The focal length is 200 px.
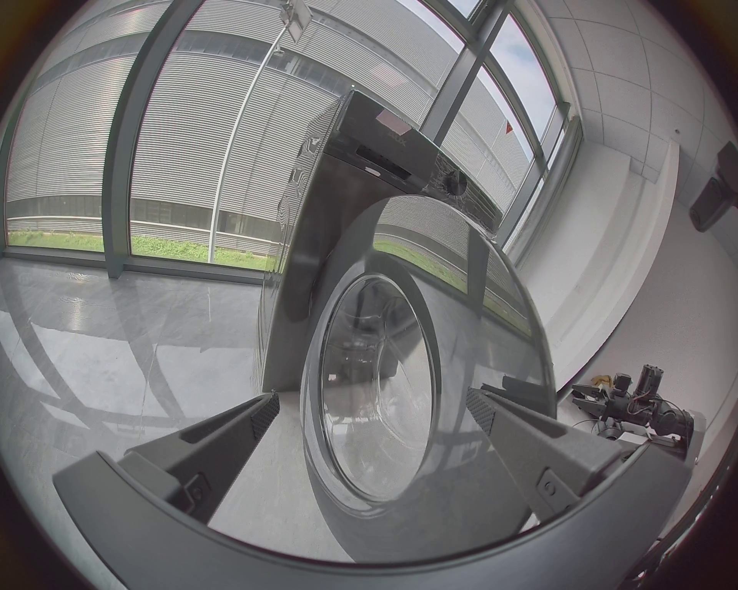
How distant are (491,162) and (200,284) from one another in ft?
7.341

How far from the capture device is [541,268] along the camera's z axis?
6.342 feet

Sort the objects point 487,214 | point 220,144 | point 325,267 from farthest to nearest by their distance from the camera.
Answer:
1. point 220,144
2. point 487,214
3. point 325,267

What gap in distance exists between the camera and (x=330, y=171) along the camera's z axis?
30.0cm

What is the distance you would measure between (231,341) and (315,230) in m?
0.653

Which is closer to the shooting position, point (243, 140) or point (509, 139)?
point (243, 140)

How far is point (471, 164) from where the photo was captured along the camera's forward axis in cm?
124.8

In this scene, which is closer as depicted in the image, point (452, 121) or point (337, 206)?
point (337, 206)

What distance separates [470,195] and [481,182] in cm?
136.0

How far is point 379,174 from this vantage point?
1.100 feet

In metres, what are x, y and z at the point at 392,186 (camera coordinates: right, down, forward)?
(0.046, -0.209, 0.359)

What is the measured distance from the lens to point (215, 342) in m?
0.653

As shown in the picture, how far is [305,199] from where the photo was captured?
1.036ft

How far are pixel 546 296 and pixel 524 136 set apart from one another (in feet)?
5.868

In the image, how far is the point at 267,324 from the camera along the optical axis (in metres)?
0.487

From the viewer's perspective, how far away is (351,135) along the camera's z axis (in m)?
0.267

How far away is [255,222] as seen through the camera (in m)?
0.948

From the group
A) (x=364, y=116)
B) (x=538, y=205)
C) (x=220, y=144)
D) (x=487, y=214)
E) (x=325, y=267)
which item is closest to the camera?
(x=364, y=116)

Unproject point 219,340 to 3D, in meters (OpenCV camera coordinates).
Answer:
(-0.600, 0.188, 0.672)

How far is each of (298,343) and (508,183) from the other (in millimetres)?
2258

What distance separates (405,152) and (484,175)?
156.1cm

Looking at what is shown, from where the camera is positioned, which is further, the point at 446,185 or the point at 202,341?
the point at 202,341

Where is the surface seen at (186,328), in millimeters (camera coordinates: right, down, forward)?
(-744, 141, 626)
